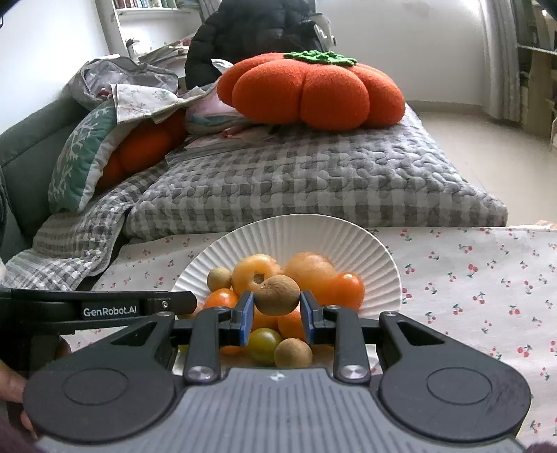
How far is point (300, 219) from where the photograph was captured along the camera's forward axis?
0.29m

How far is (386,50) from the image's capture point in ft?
5.04

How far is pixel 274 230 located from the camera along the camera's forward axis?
0.954 ft

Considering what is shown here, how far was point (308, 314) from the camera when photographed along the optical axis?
105mm

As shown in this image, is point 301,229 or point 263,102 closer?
point 301,229

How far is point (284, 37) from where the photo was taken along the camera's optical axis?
2.545 feet

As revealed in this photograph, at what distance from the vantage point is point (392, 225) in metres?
0.30

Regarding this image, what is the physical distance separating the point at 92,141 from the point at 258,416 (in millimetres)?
616

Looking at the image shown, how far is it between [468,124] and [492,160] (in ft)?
2.00

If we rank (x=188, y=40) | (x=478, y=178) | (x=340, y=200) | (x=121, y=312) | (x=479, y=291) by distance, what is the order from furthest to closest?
(x=188, y=40)
(x=478, y=178)
(x=340, y=200)
(x=479, y=291)
(x=121, y=312)

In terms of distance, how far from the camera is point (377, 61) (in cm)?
163.4

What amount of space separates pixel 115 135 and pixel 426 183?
24.29 inches

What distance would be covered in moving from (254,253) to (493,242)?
28.8cm

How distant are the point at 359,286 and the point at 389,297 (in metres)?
0.03

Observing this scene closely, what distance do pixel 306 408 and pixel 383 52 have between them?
90.78 inches

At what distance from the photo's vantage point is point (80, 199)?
428 mm

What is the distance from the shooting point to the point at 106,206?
16.58 inches

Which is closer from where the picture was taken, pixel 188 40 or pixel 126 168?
pixel 126 168

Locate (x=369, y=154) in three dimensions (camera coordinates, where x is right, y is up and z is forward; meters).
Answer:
(0.124, 0.109, 0.319)

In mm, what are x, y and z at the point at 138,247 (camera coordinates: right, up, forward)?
(-244, -19, 411)

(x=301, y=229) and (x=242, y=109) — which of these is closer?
(x=301, y=229)

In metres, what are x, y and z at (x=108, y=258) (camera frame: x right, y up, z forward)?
(-0.304, -0.039, 0.395)

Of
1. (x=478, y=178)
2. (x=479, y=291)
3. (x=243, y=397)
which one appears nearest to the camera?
(x=243, y=397)
